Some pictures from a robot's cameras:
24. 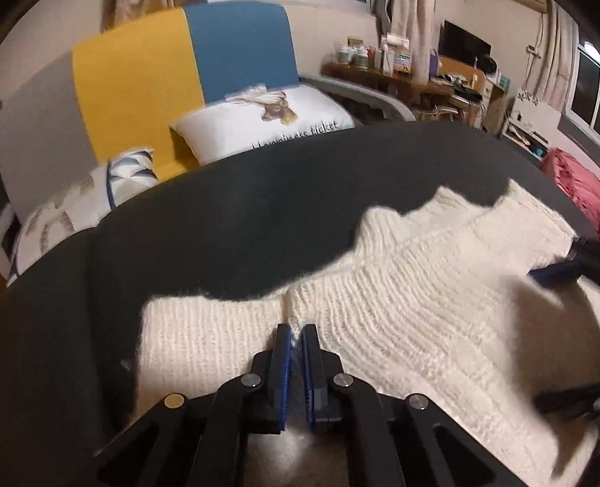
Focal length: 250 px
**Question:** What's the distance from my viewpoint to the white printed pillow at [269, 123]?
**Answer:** 60.1cm

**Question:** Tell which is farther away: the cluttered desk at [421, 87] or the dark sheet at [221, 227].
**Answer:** The cluttered desk

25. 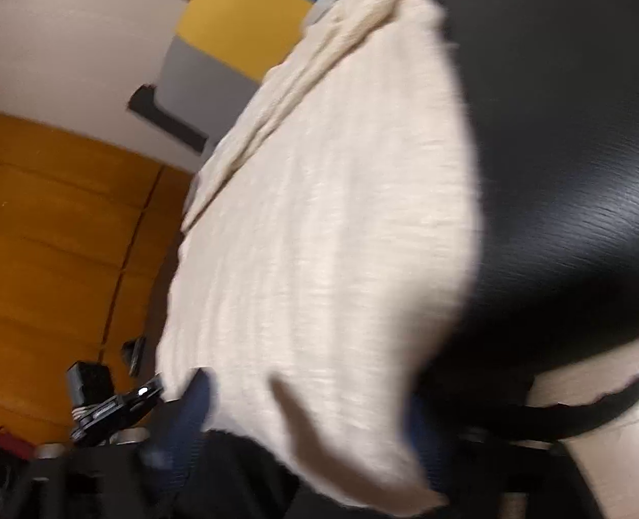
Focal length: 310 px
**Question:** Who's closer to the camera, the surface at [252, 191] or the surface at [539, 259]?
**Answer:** The surface at [539, 259]

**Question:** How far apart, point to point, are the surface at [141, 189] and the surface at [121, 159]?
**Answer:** 25.2cm

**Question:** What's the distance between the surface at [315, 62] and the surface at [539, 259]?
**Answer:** 24.3cm

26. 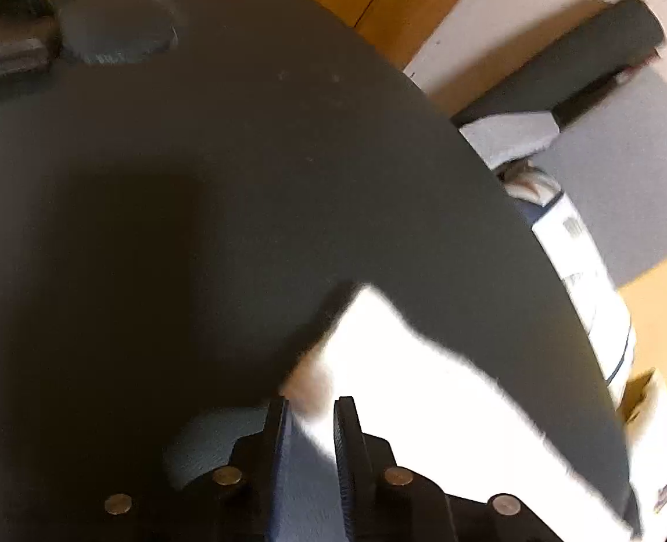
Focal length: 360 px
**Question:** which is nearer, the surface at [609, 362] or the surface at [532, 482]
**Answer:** The surface at [532, 482]

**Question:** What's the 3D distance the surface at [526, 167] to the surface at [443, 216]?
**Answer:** 51.4cm

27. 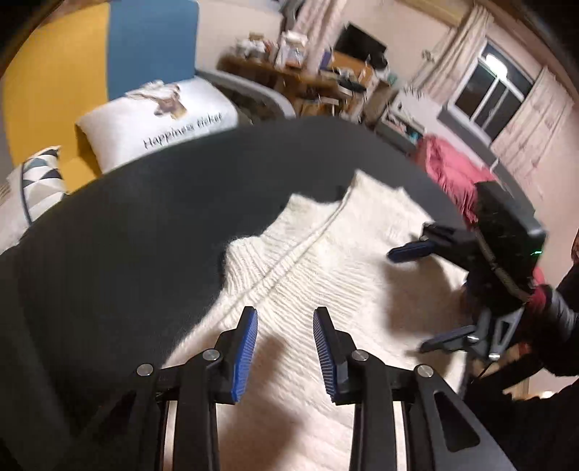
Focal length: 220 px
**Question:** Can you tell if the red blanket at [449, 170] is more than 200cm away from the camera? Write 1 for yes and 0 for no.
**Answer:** 0

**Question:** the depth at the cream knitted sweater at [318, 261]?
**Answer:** 20.4cm

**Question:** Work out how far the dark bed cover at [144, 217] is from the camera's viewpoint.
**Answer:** 19.9cm

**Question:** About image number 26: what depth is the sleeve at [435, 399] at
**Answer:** 18.3cm

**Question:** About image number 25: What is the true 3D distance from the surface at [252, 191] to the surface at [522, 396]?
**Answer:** 25.4cm

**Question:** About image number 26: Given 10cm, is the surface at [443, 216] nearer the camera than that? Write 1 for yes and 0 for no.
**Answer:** 0

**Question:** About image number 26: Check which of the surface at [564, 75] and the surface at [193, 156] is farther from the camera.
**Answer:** The surface at [564, 75]

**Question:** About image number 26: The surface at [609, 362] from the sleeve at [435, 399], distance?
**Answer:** 54.0cm

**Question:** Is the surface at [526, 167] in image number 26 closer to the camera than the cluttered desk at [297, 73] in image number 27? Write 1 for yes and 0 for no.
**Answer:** 1

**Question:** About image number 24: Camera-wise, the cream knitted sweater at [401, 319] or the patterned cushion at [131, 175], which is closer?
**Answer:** The cream knitted sweater

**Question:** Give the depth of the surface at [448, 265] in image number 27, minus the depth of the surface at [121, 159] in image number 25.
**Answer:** -124.4cm

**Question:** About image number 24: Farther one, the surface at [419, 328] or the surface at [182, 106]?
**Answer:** The surface at [182, 106]

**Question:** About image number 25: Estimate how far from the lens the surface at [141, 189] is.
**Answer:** 150.8cm

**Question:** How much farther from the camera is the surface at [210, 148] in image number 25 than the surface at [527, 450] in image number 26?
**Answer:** 105.2cm

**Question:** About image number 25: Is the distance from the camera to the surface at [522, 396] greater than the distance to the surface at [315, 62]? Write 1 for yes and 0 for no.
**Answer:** 0

